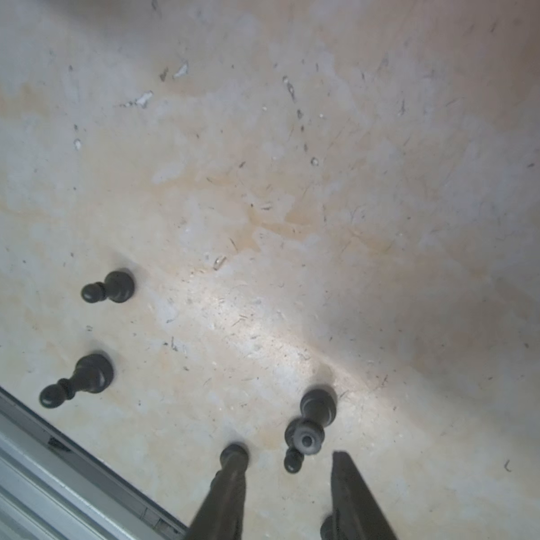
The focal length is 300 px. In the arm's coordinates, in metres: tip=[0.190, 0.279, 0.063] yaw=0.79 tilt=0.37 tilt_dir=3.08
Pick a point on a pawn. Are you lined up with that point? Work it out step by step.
Pawn: at (116, 289)
Where the gripper would land: (318, 375)
Error right in the image: about -0.101 m
Error up in the image: about 0.035 m
Image right, in the arm's axes = (cos(yaw), sin(yaw)) = (cos(0.79), sin(0.79)) = (0.704, 0.710)
Image up, in the arm's axes = (-sin(yaw), cos(yaw)) = (-0.710, 0.704)
Move = error right * image right + error up * image up = -0.101 * (0.704, 0.710) + 0.035 * (-0.710, 0.704) = (-0.096, -0.047) m
New position = tip + move = (0.190, 0.279) + (-0.096, -0.047) = (0.094, 0.232) m
Distance to move = sqrt((-0.096)^2 + (-0.047)^2) = 0.107 m
Lined up (within 0.02 m)? 0.107 >= 0.02, so no
